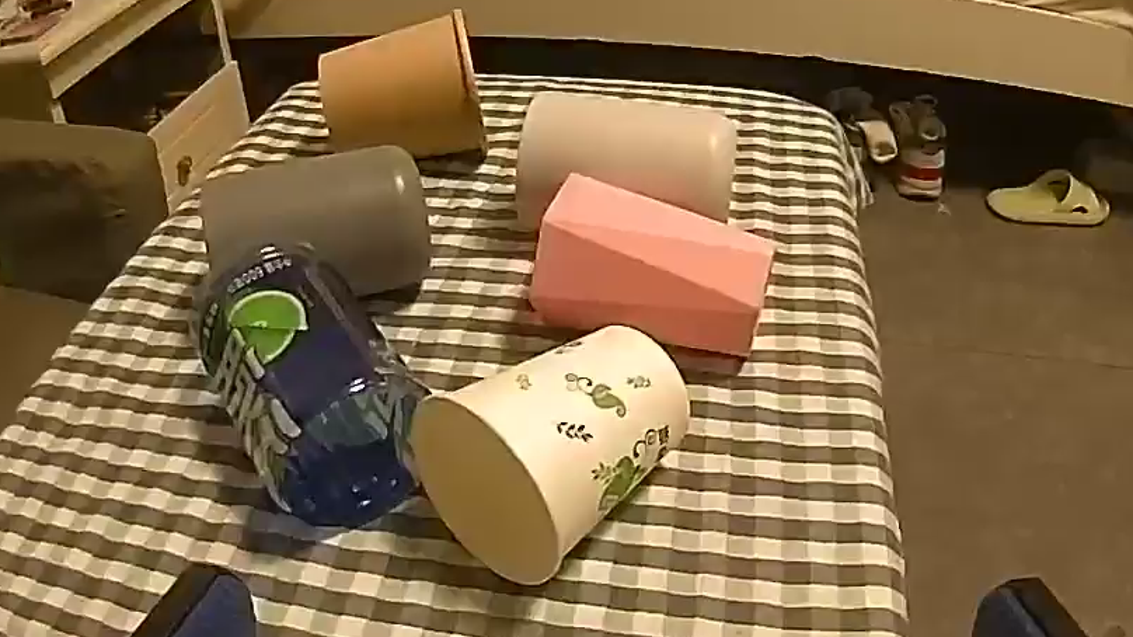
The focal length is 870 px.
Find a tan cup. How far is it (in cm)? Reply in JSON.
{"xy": [403, 87], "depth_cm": 46.3}
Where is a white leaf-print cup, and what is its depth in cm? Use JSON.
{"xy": [550, 452], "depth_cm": 26.2}
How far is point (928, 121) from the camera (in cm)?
142.5
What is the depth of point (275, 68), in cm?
161.6
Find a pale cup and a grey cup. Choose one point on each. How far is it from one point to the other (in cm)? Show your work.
Pale cup: at (627, 157), depth ~ 40.5 cm
Grey cup: at (319, 220), depth ~ 36.9 cm
Offset in the image plane ~ 14.2 cm
Depth offset = 40.5 - 36.9 = 3.6 cm
Total distance = sqrt(offset in the image plane**2 + depth offset**2) = sqrt(14.2**2 + 3.6**2) = 14.6 cm
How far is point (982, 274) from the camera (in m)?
1.29
